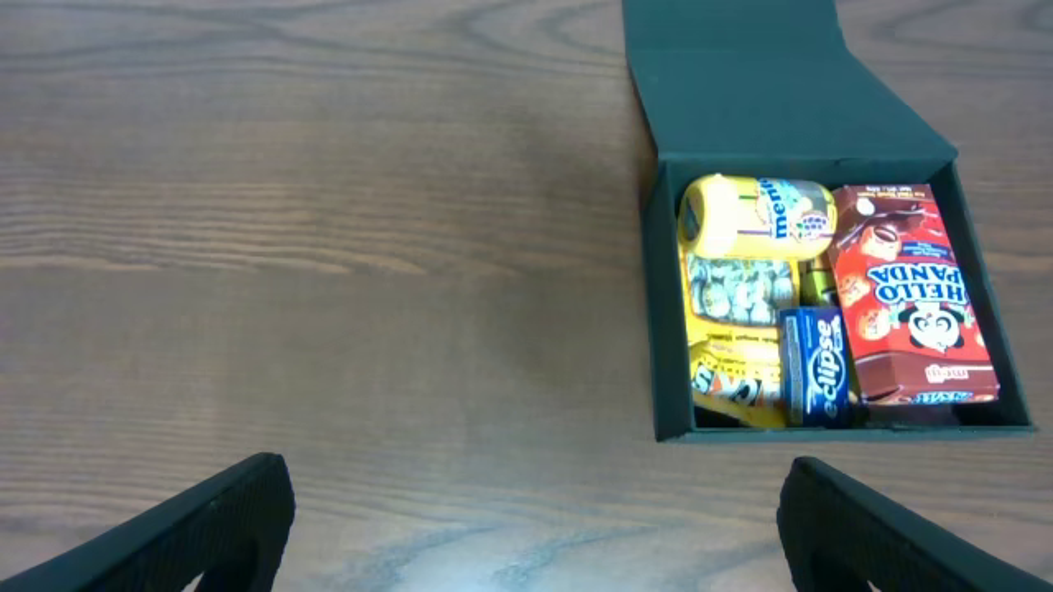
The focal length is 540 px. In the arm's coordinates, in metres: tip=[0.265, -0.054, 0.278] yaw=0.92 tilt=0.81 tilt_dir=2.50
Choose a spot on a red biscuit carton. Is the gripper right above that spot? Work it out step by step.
Red biscuit carton: at (915, 339)
Where the gripper would land: (530, 490)
Gap right in the image ≈ 0.227 m
Gap up in the image ≈ 0.085 m
Image right, in the arm's axes = (cos(yaw), sin(yaw)) = (cos(0.92), sin(0.92)) = (0.606, 0.796)
Image up, in the arm's axes = (-sin(yaw), cos(yaw)) = (-0.796, 0.606)
Move = gap right × image right + gap up × image up = 0.227 × (0.606, 0.796) + 0.085 × (-0.796, 0.606) = (0.070, 0.232) m
Target = tip + move = (0.265, -0.054) + (0.070, 0.232) = (0.335, 0.178) m
Distance to move = √(0.070² + 0.232²) = 0.242 m
Lined up (within 0.02 m)? 0.242 ≥ 0.02, so no
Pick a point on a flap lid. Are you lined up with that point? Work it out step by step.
Flap lid: at (754, 84)
Where the gripper would land: (530, 490)
Gap right in the image ≈ 0.180 m
Gap up in the image ≈ 0.312 m
Image right, in the arm's axes = (cos(yaw), sin(yaw)) = (cos(0.92), sin(0.92)) = (0.606, 0.796)
Image up, in the arm's axes = (-sin(yaw), cos(yaw)) = (-0.796, 0.606)
Move = gap right × image right + gap up × image up = 0.180 × (0.606, 0.796) + 0.312 × (-0.796, 0.606) = (-0.139, 0.332) m
Target = tip + move = (0.265, -0.054) + (-0.139, 0.332) = (0.126, 0.278) m
Distance to move = √((-0.139)² + 0.332²) = 0.360 m
Lined up (within 0.02 m)? 0.360 ≥ 0.02, so no
